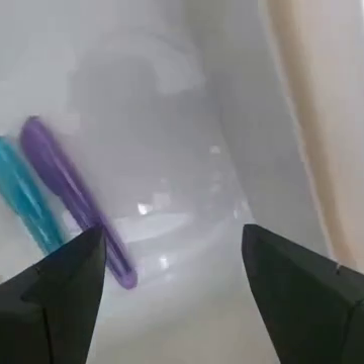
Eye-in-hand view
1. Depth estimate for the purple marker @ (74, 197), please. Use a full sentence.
From where the picture was taken, the purple marker @ (74, 197) is about 5.7 inches away.
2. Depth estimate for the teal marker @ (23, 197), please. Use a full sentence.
From where the picture was taken, the teal marker @ (23, 197) is about 5.3 inches away.
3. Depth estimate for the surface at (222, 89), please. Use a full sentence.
From where the picture was taken, the surface at (222, 89) is about 5.8 inches away.
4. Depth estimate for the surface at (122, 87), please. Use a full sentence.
From where the picture was taken, the surface at (122, 87) is about 5.5 inches away.
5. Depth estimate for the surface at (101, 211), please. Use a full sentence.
From where the picture was taken, the surface at (101, 211) is about 5.9 inches away.
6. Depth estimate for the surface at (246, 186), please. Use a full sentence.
From where the picture was taken, the surface at (246, 186) is about 6.3 inches away.
